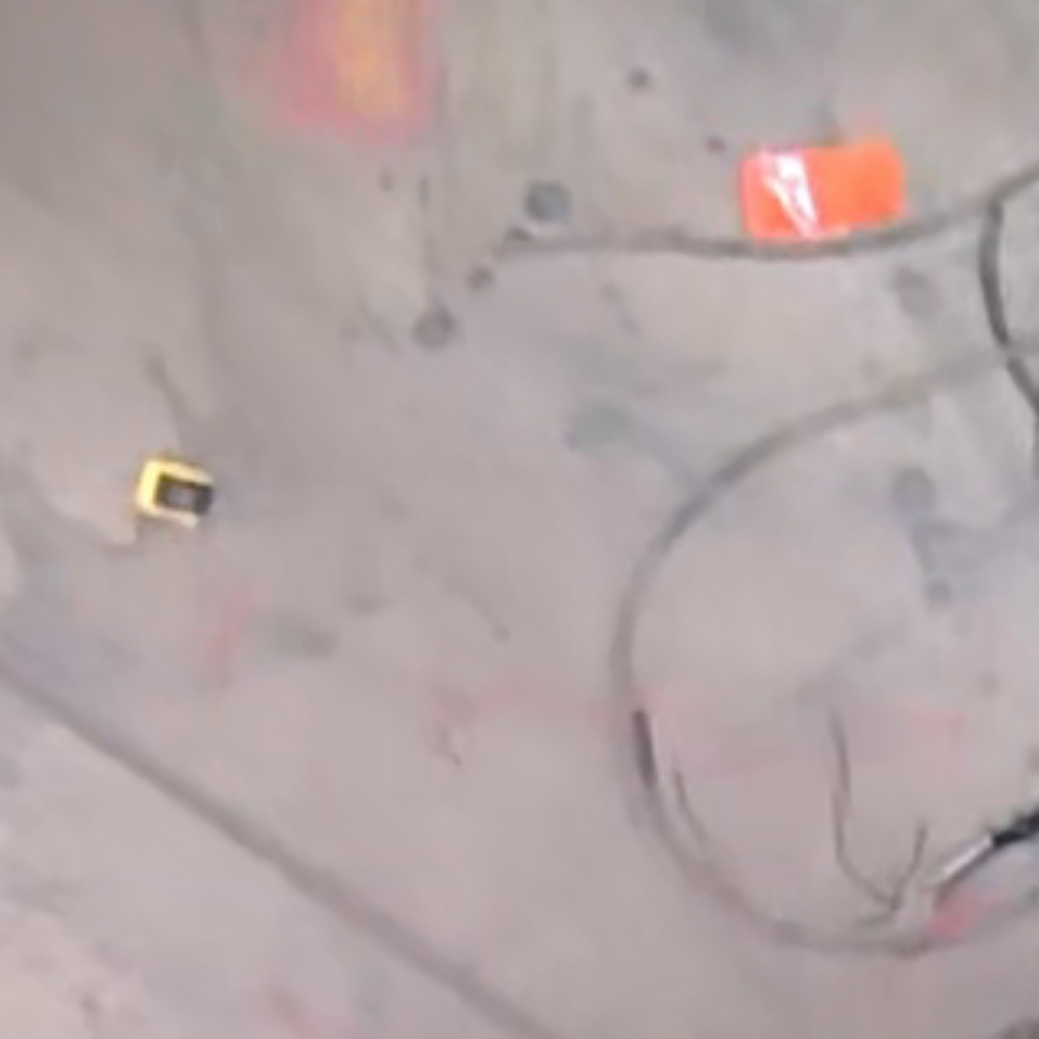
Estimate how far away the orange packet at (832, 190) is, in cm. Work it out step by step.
Edge pixels: (739, 200), (904, 183)
Real size: about 5.2 cm
Apparent size = sqrt((904 - 739)^2 + (200 - 183)^2) = 166 px
Focal length: about 2240 px
Distance = focal length * real size / apparent size = 2240 * 5.2 / 166 = 70.2 cm
